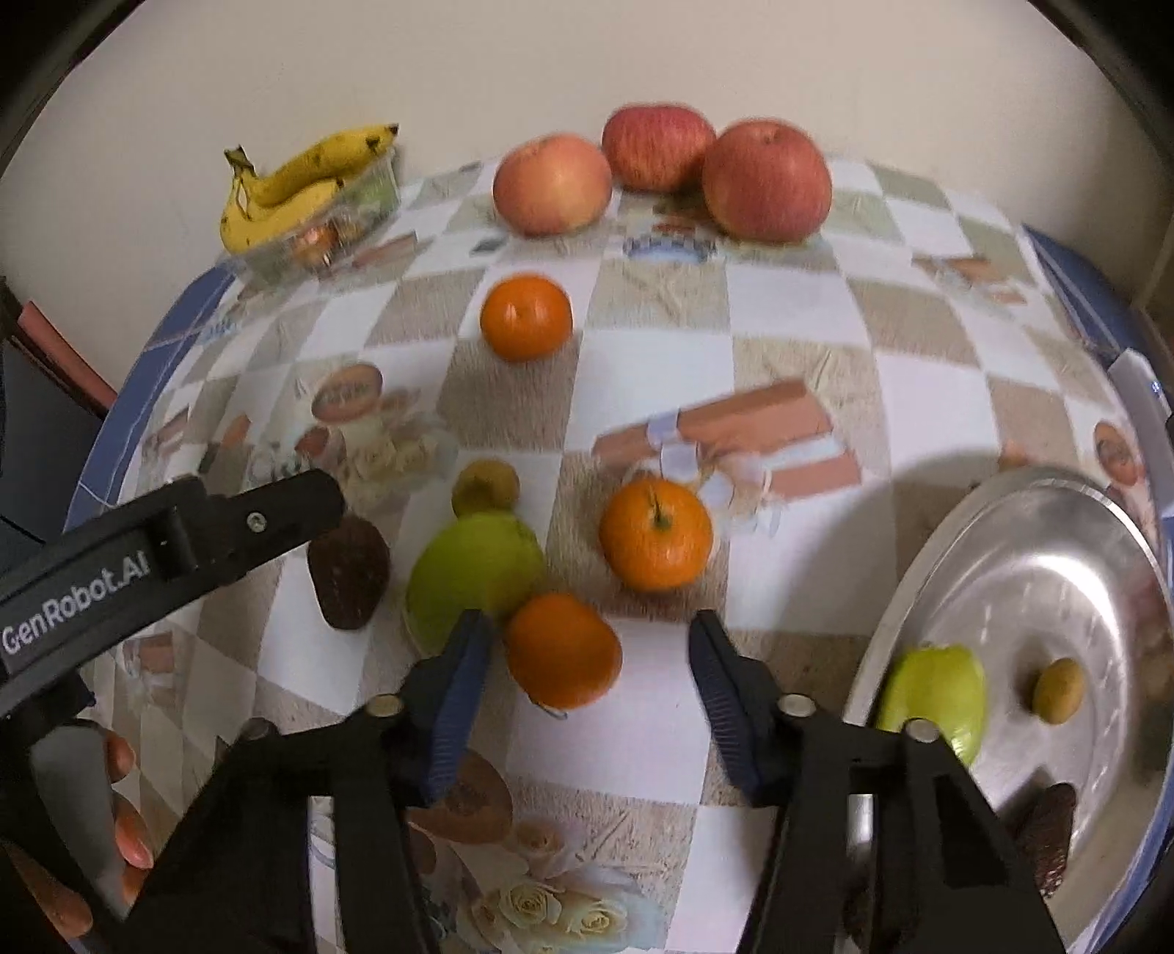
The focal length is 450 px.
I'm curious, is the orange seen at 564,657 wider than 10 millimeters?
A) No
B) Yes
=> B) Yes
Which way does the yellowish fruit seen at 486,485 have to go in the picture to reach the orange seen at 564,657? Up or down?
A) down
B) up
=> A) down
